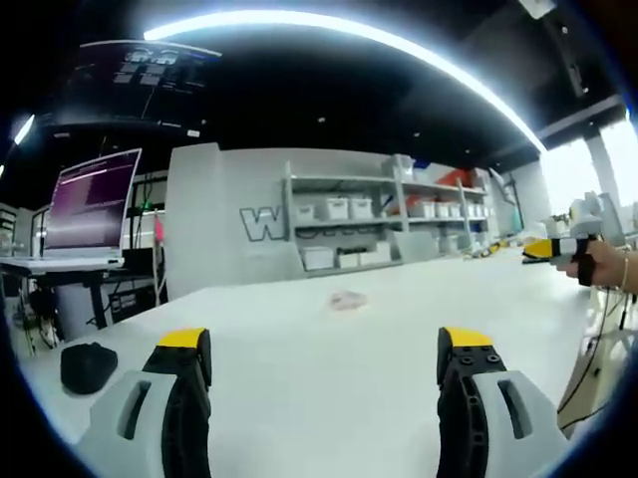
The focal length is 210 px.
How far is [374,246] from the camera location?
3070mm

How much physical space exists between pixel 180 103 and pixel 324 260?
8.230ft

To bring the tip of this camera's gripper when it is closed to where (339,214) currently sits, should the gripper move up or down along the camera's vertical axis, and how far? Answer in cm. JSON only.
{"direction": "up", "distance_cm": 34.2}

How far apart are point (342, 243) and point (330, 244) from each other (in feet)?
0.636

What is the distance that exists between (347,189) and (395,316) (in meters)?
2.942

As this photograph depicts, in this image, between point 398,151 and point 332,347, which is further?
point 398,151

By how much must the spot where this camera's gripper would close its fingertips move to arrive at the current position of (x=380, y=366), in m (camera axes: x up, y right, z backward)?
(-0.072, 0.057, -0.047)

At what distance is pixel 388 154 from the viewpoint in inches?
144.05

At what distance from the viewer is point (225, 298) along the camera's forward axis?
2.230ft

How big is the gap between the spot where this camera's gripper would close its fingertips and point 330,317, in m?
0.270

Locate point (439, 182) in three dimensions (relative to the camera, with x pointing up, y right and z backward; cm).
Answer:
(122.4, 253.5, -402.0)

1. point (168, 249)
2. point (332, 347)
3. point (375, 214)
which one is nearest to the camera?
point (332, 347)

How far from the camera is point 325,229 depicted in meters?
3.113

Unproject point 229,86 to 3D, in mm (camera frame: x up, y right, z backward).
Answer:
(1765, -1077, -1800)

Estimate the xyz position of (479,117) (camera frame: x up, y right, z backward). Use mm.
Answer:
(2062, 2657, -2389)

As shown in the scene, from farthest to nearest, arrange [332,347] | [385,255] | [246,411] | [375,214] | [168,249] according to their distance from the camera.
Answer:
[375,214] > [385,255] > [168,249] > [332,347] > [246,411]

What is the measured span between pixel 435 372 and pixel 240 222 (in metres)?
2.943

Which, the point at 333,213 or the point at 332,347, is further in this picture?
the point at 333,213

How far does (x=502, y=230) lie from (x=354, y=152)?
4.176 meters

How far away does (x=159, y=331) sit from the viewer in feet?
0.884

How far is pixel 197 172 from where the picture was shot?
2.498 metres

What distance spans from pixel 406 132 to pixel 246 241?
303.6 cm

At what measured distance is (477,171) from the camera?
3.970m

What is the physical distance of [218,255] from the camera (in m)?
2.516

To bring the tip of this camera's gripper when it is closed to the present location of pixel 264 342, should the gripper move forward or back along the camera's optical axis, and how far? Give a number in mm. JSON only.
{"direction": "forward", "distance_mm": 142}

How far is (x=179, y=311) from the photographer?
0.447 m

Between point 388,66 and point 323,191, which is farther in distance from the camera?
point 323,191
